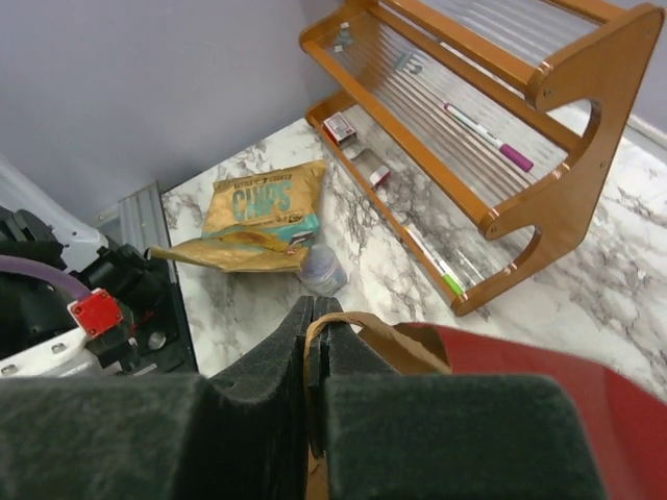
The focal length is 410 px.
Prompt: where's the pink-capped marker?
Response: on the wooden rack's shelf

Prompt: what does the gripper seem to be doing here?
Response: it seems to be holding a bag by its brown handle, maybe to move it or pack things into it.

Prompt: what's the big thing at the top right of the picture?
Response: it's a brown wooden rack with clear ridged shelves.

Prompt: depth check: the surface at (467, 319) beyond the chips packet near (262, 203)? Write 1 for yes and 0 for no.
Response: 0

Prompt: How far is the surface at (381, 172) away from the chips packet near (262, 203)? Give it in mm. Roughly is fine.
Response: 201 millimetres

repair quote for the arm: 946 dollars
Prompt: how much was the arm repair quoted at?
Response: 946 dollars

